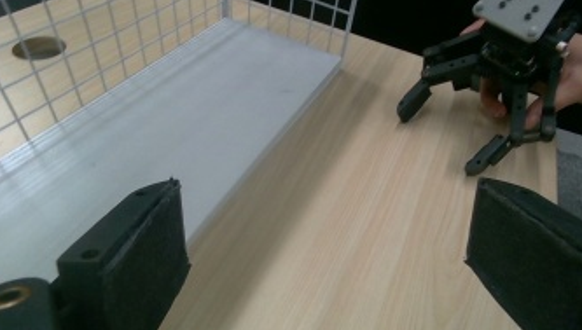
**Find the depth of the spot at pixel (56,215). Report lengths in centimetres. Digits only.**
24.2

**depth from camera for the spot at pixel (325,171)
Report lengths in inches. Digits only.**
12.5

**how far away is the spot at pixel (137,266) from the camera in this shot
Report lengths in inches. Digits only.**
2.8

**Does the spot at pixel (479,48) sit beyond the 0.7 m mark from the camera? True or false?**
false

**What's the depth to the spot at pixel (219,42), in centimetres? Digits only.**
41.8

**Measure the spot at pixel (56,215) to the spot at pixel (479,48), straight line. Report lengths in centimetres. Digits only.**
36.6

